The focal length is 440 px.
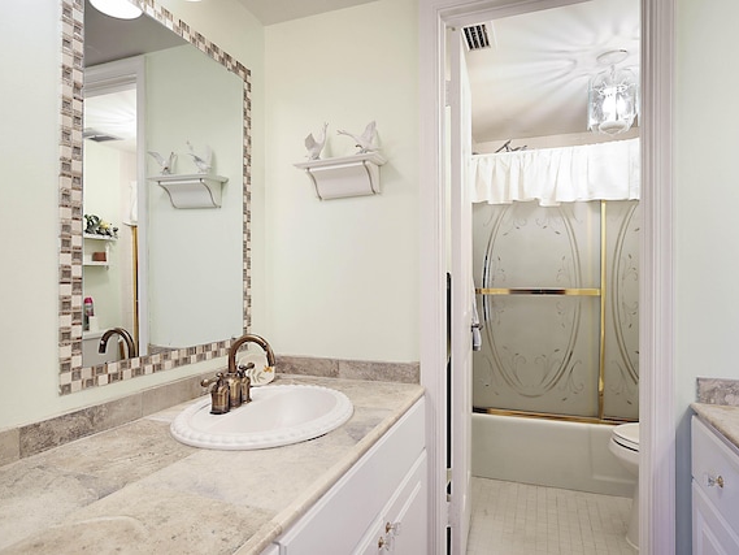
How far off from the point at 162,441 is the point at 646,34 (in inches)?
71.0

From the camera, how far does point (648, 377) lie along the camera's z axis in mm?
1359

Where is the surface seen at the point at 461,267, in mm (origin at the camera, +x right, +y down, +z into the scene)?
(378, -43, 1781)

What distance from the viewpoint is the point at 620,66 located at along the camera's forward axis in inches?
93.1

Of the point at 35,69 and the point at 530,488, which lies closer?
the point at 35,69

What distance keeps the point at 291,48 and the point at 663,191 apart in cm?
148

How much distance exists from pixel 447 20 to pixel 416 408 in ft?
4.57

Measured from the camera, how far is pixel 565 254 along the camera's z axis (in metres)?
2.95

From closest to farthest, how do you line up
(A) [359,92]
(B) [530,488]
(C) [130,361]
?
(C) [130,361] < (A) [359,92] < (B) [530,488]

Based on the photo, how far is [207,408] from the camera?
4.16 ft

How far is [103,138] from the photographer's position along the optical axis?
116 cm

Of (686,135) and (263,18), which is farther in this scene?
(263,18)

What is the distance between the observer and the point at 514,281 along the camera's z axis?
3.05 metres

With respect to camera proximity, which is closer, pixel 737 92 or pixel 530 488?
pixel 737 92

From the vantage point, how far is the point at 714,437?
1.16 meters

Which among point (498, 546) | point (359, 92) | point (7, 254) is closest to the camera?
point (7, 254)

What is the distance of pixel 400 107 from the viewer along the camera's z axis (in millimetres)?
1641

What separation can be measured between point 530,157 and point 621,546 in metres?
2.23

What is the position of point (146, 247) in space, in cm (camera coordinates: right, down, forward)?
(-66, -9, 131)

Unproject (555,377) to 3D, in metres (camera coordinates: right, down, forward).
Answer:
(1.27, 0.68, 2.97)

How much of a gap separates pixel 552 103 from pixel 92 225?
2717 millimetres

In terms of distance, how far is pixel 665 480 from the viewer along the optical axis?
1337 mm

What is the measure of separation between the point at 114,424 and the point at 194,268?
0.53m
